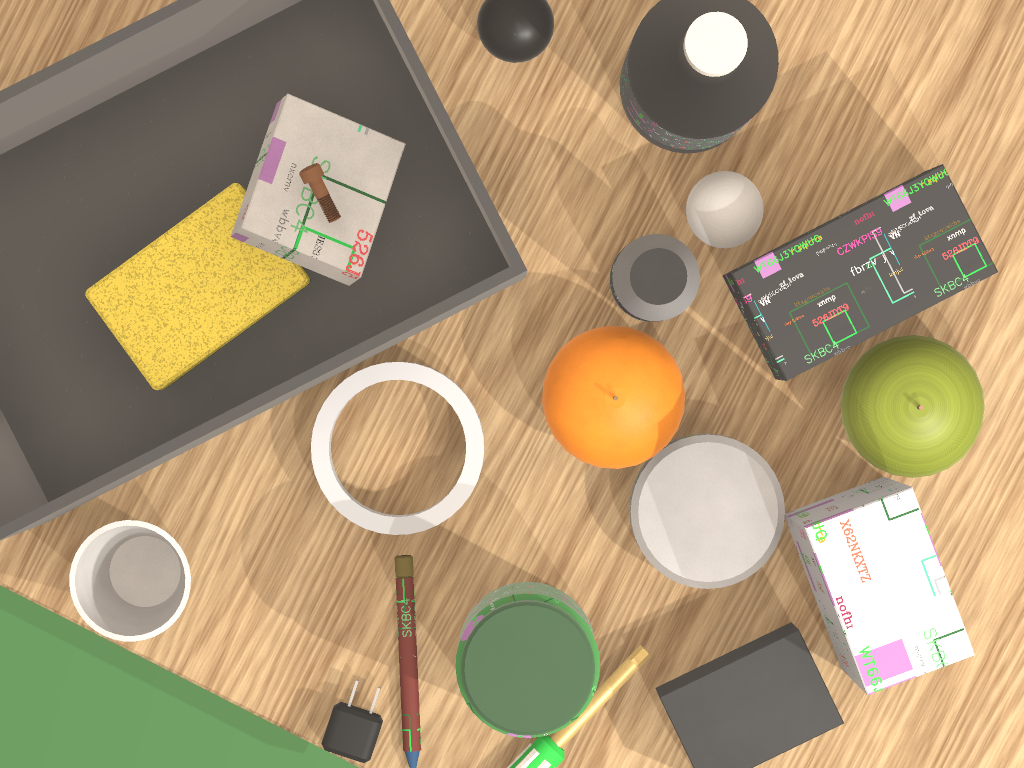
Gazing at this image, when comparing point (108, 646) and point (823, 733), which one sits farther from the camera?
point (108, 646)

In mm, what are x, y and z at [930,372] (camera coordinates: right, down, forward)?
(226, -6, 2060)

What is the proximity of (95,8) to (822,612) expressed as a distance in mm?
526

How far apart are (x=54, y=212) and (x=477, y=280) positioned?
0.784 ft

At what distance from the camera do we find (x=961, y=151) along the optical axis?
2127 mm

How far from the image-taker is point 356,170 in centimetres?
209.0

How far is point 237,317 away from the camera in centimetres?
209.1

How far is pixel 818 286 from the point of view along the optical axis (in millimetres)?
2041

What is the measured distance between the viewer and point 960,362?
207.3 centimetres

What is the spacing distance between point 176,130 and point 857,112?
380 millimetres

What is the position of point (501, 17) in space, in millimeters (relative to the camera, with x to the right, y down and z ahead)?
(-6, -201, 2085)

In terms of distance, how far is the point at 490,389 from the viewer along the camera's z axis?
2.13 m

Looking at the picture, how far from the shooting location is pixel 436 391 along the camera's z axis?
2104mm

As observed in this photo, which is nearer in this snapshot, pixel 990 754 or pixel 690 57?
pixel 690 57

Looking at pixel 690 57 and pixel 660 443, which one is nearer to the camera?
pixel 690 57

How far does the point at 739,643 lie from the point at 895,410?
0.17 m

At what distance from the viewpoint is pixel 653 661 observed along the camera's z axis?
2.13 metres
